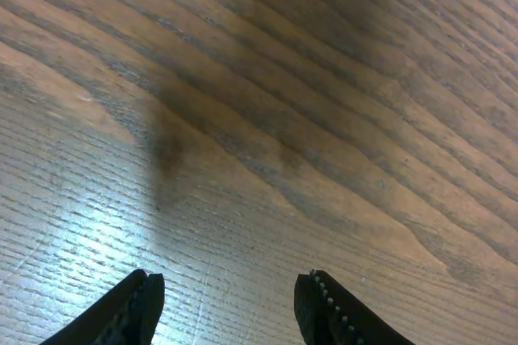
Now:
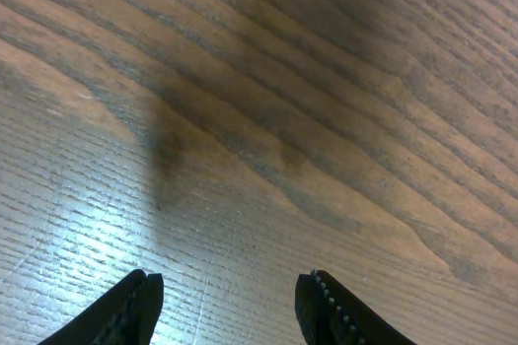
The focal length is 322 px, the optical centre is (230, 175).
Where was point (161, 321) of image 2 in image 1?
[161, 322]
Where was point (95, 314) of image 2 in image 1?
on the gripper
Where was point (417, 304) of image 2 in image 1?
[415, 304]
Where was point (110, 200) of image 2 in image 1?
[109, 202]
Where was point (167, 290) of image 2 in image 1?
[166, 291]
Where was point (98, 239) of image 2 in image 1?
[97, 240]
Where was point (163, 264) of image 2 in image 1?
[162, 265]
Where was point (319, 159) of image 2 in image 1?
[317, 160]
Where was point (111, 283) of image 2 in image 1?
[111, 284]
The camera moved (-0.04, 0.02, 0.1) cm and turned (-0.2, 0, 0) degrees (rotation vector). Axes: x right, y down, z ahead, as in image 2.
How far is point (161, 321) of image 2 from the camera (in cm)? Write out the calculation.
In image 1: (161, 322)
Lens distortion: small
Without the rotation = (161, 322) rotated by (0.2, 0, 0) degrees = (161, 321)
Parallax in x = 161 - 161 = 0 px, too small to triangulate
Depth ≈ 14.1 cm
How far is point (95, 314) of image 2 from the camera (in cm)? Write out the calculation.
In image 1: it moves with the camera, so can't triangulate
Depth ≈ 6.4 cm
